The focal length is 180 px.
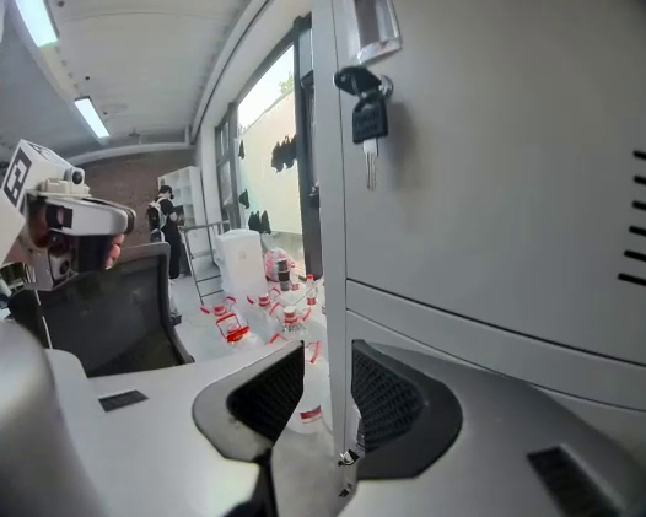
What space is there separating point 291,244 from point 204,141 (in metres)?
2.68

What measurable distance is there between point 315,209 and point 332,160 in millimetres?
1150

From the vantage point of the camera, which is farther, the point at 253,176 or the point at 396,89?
the point at 253,176

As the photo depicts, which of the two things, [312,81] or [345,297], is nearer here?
[345,297]

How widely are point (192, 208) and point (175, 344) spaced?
3.07 meters

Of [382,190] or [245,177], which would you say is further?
[245,177]

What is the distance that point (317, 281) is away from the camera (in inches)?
45.50

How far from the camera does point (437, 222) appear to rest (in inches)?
3.77

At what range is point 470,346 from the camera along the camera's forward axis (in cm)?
9.3

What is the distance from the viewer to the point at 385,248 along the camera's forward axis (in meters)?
0.13

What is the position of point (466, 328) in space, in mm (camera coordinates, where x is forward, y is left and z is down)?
(94, -87, 44)

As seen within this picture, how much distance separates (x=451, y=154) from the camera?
79 millimetres

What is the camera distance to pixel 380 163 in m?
0.11

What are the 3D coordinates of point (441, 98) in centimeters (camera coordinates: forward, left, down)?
(7.1, -6.4, -8.6)

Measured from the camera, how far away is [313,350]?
71.3 centimetres

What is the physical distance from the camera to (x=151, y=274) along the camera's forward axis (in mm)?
473

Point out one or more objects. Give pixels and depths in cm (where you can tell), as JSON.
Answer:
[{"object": "key", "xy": [365, 123], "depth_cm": 9.0}, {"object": "grey locker door", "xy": [510, 160]}]

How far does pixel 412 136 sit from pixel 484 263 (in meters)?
0.08
